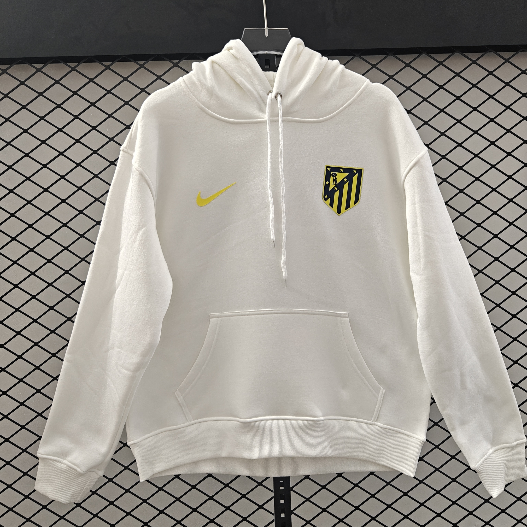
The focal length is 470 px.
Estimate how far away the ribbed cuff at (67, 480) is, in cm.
79.5
